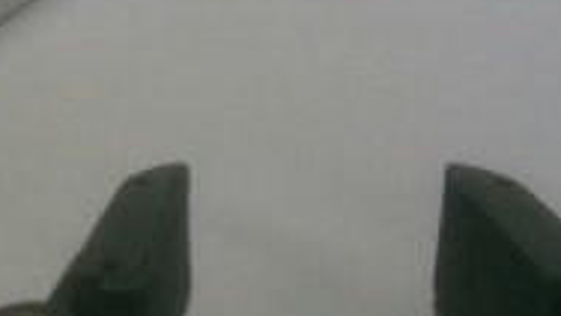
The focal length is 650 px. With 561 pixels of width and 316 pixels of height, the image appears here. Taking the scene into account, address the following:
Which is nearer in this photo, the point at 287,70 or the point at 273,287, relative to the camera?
the point at 273,287

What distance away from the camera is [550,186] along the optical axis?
178 mm

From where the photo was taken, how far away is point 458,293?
9.2cm

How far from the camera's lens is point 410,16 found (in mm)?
234

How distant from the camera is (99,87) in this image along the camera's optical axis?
0.731 feet

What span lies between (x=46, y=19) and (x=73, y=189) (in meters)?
0.093

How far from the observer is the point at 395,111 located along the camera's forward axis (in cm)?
20.3

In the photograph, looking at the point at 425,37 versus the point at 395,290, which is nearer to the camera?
the point at 395,290

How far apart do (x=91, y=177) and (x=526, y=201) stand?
0.142 meters

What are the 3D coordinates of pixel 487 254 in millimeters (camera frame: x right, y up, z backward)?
(26, -12, -83)

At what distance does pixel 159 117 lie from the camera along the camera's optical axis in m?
0.210

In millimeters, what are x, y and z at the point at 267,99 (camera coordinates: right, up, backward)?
(-4, 19, -211)

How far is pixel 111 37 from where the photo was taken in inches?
9.54

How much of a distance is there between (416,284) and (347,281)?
0.017 m

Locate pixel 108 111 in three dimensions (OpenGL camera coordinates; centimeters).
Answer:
(-5.7, 1.5, -21.5)

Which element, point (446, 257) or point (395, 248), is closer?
point (446, 257)

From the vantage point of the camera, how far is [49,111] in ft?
0.713

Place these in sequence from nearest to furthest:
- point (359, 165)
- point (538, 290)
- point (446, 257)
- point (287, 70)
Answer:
point (538, 290) → point (446, 257) → point (359, 165) → point (287, 70)

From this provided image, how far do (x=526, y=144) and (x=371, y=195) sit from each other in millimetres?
48

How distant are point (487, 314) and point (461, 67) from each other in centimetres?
14.3

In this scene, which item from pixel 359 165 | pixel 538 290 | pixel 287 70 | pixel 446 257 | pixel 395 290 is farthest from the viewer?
pixel 287 70

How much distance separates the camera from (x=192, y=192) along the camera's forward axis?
18.8cm
